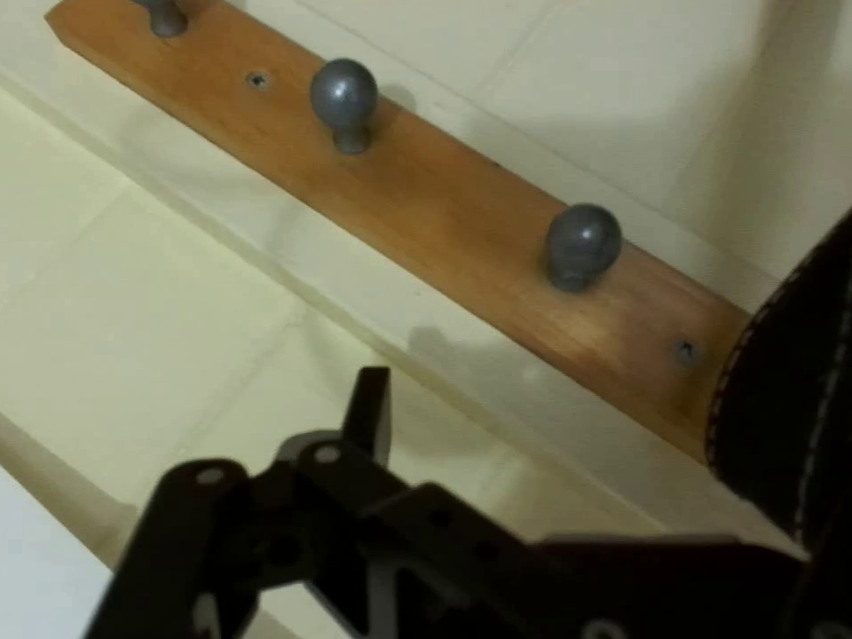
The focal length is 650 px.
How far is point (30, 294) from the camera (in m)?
0.23
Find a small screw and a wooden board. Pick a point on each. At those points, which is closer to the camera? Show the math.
Small screw: pixel (210, 476), depth ≈ 10.6 cm
Wooden board: pixel (447, 214), depth ≈ 20.3 cm
Comparison: 10.6 < 20.3
Closer to the camera: small screw
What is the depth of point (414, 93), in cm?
24.1
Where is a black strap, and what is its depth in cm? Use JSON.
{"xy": [778, 400], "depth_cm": 14.1}
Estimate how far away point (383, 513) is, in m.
0.09
